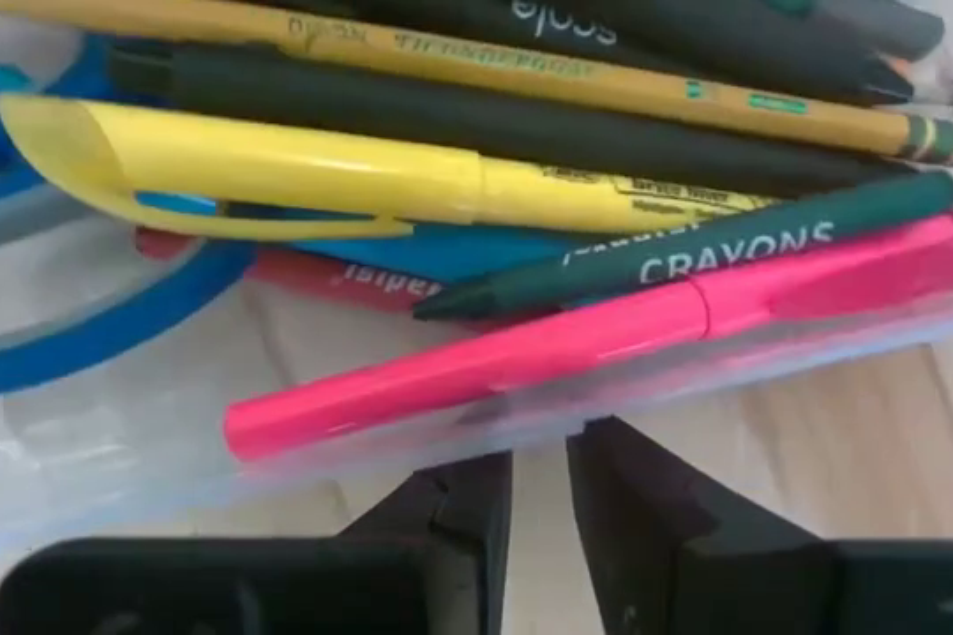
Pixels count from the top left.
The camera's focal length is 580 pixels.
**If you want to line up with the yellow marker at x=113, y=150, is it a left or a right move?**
Left!

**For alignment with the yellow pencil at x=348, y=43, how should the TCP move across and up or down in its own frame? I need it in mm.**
Move 34 mm to the left and 66 mm up.

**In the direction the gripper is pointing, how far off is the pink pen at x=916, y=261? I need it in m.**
0.007 m.

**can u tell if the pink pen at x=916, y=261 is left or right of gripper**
From what I can see, right.

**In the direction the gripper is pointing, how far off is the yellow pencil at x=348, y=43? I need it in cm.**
About 1.4 cm along the axis.

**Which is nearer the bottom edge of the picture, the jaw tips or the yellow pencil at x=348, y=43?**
The jaw tips are closer to the bottom edge than the yellow pencil at x=348, y=43.

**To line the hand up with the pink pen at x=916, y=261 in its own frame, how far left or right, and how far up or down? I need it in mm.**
The sideways and vertical offset from the gripper's axis to the pink pen at x=916, y=261 is 69 mm to the right and 29 mm up.

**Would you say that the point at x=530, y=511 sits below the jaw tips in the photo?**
Yes.

